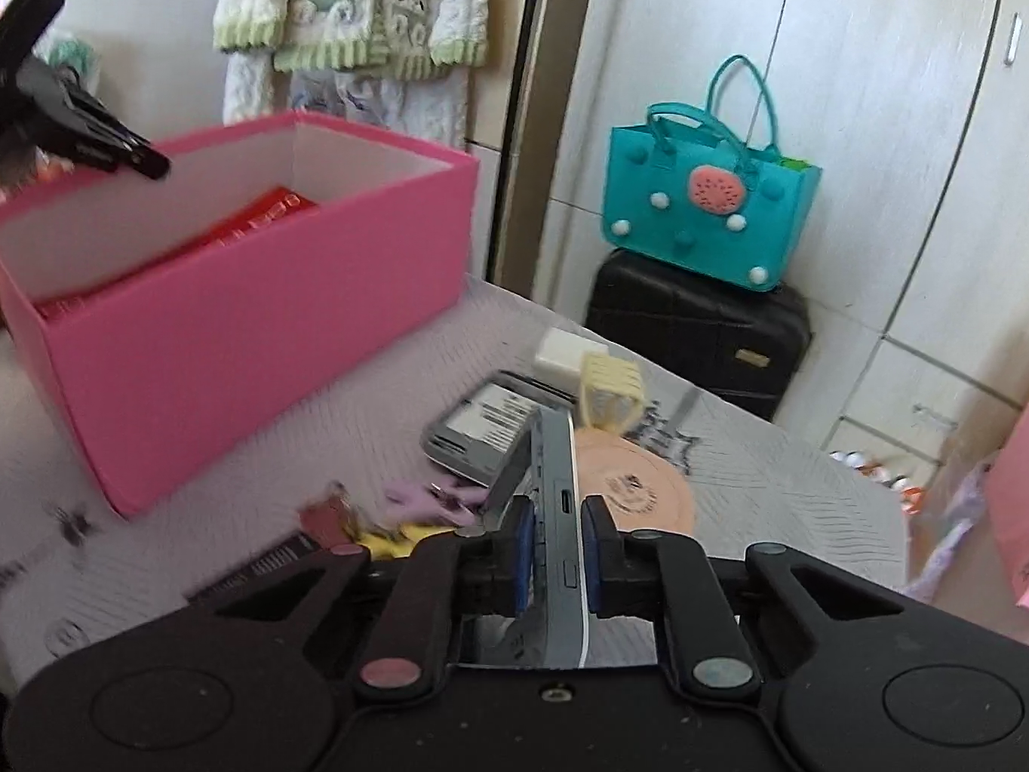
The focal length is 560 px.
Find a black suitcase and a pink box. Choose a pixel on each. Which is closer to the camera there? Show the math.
Black suitcase: pixel (739, 342), depth ≈ 82.6 cm
Pink box: pixel (182, 360), depth ≈ 19.9 cm
Comparison: 19.9 < 82.6
Closer to the camera: pink box
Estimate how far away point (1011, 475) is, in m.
0.634
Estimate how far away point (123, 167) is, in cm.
27.3
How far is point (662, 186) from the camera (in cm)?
80.7
